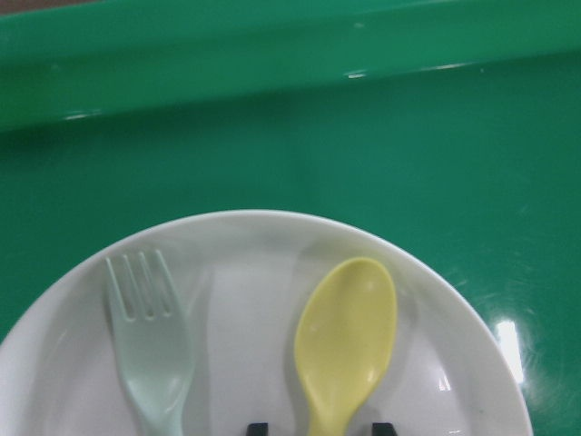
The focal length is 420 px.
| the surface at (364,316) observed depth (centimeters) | 14.3 |
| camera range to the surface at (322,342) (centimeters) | 14.3 |
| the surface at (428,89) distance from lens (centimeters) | 15.4 |
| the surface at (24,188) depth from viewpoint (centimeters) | 14.8 |
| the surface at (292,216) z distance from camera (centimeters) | 13.2 |
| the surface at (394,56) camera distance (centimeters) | 14.6 |
